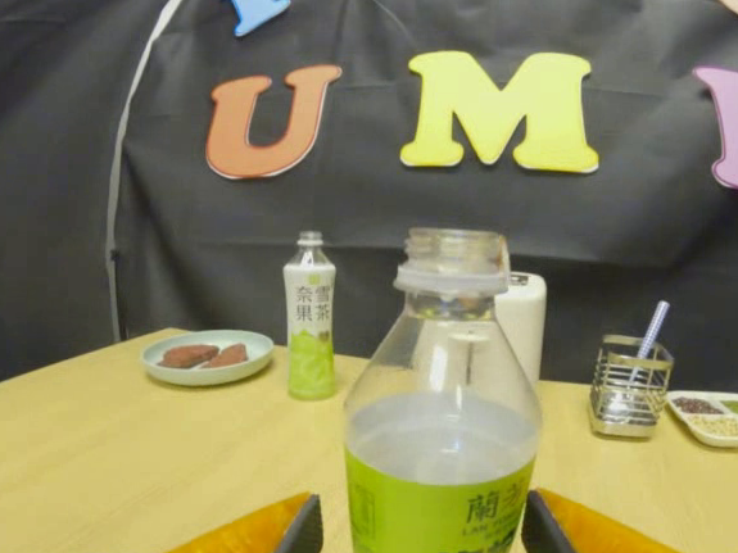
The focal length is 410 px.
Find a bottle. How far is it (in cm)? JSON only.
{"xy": [439, 471], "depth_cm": 11.0}
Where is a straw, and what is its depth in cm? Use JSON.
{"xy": [653, 329], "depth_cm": 46.7}
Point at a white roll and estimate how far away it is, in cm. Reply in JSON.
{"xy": [521, 322], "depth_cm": 39.6}
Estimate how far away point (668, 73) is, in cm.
48.3
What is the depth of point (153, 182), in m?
0.715
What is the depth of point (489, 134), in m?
0.596
